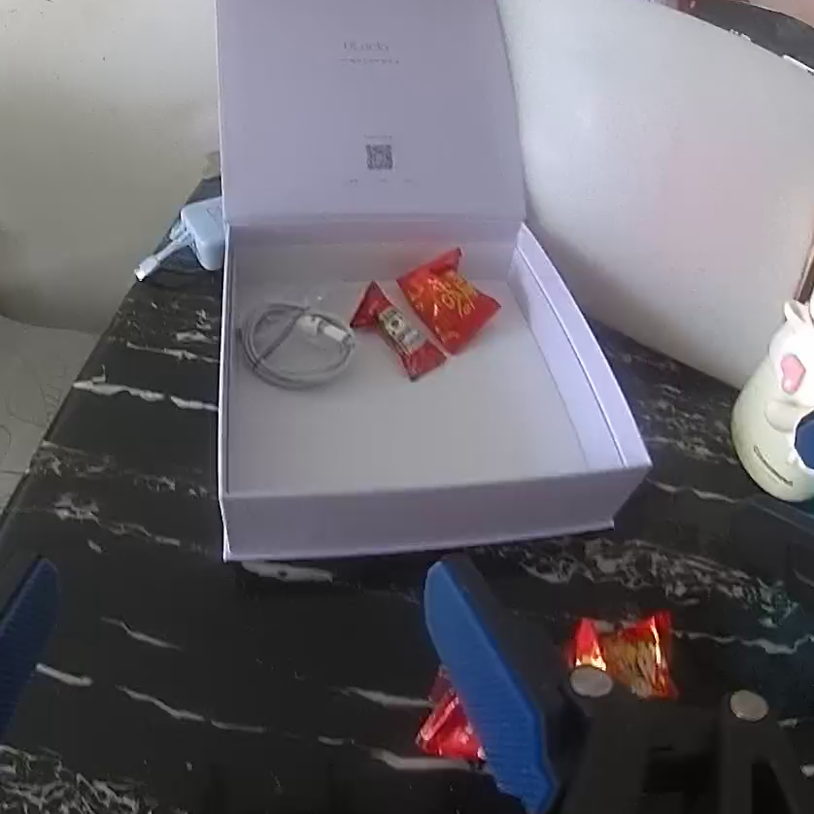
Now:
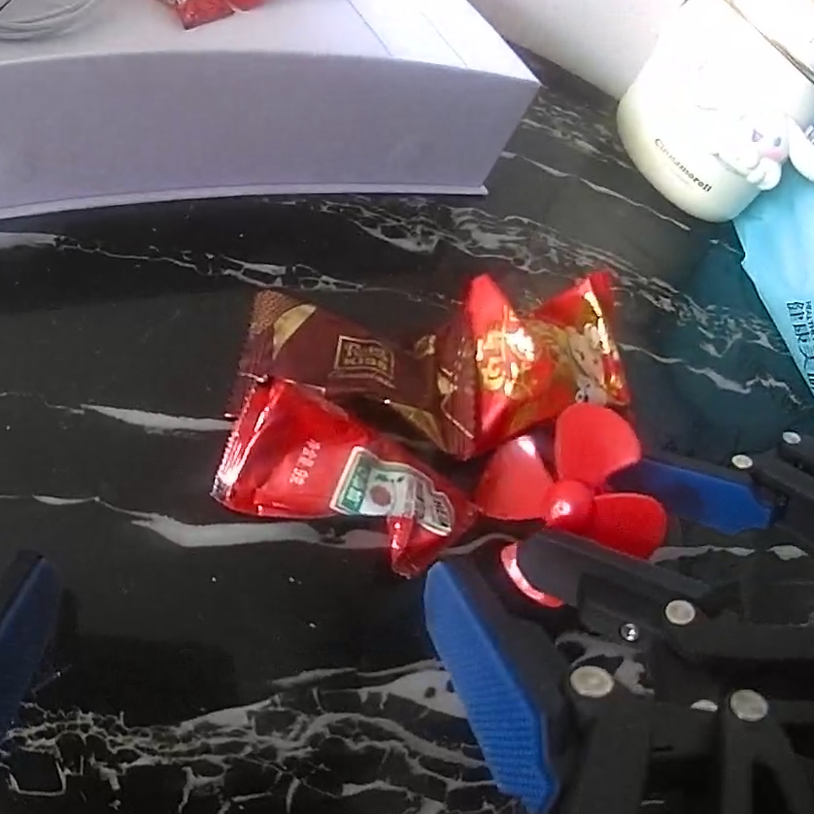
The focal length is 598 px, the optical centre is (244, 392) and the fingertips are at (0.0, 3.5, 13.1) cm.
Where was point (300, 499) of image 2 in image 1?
[463, 749]
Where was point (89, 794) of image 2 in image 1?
out of view
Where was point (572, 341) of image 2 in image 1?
[640, 653]
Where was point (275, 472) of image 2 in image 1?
[451, 735]
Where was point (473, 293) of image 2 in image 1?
[582, 629]
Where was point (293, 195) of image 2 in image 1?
[482, 545]
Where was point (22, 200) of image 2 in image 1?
[311, 549]
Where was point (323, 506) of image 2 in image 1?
[474, 753]
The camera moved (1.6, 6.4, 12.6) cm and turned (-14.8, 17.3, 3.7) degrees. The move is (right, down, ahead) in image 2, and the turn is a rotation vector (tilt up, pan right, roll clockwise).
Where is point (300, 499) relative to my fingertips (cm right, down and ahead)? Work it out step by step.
Same point in image 1: (463, 749)
Lens distortion: too large to triangulate
Estimated depth ≈ 14.0 cm
Right of the camera = (x - centre x) × depth / focal length = (300 - 244) × 14.0 / 598 = 1.3 cm
Down from the camera = (y - centre y) × depth / focal length = (499 - 392) × 14.0 / 598 = 2.5 cm
Offset = (right, down, depth) - fingertips = (1.3, 2.5, 14.0) - (0.0, 3.5, 13.1) = (1.3, -1.0, 0.9) cm
If I closed now, would that point be between the fingertips? maybe
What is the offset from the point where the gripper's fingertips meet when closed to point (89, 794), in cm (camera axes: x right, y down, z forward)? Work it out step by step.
Same point in image 1: out of view, so can't triangulate
Estimated depth ≈ 11.1 cm
Right of the camera ≈ -3.5 cm
Down from the camera ≈ 9.2 cm
Offset = (right, down, depth) - fingertips = (-3.5, 9.2, 11.1) - (0.0, 3.5, 13.1) = (-3.5, 5.7, -2.0) cm
If I closed now, would that point be between the fingertips? no
